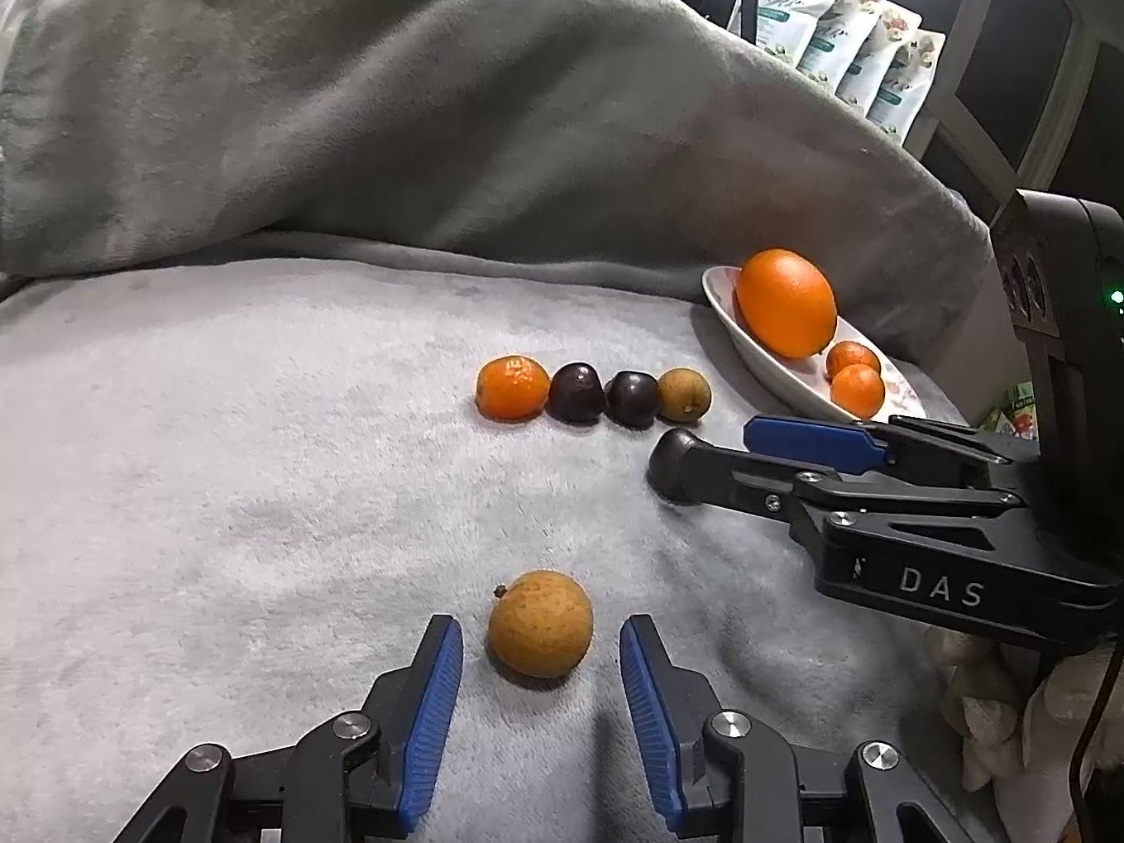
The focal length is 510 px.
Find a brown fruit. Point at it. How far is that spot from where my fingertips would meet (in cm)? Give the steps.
Where the fingertips would meet: at (541, 629), depth ≈ 13.1 cm
Brown fruit: at (540, 625), depth ≈ 11.9 cm
Forward = object depth − fingertip depth = 11.9 − 13.1 = -1.2 cm
Right of the fingertips ≈ 0.0 cm
Down from the fingertips ≈ -0.4 cm
Straight-line distance = √(forward² + right² + down²) = √((-1.2)² + 0.0² + (-0.4)²) = 1.3 cm
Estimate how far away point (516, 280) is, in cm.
27.7
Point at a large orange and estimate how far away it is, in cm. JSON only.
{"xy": [783, 297], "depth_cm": 27.2}
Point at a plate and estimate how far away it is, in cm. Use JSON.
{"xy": [797, 382], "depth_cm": 22.8}
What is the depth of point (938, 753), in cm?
13.5
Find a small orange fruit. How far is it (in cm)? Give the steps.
Pixel: (512, 386)
Opposite edges: (475, 387), (549, 387)
Apparent size = 549 − 475 = 74 px
Actual size ≈ 2.9 cm
Distance = focal length × actual size ÷ apparent size = 510 × 2.9 ÷ 74 = 20.0 cm
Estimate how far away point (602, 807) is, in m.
0.110
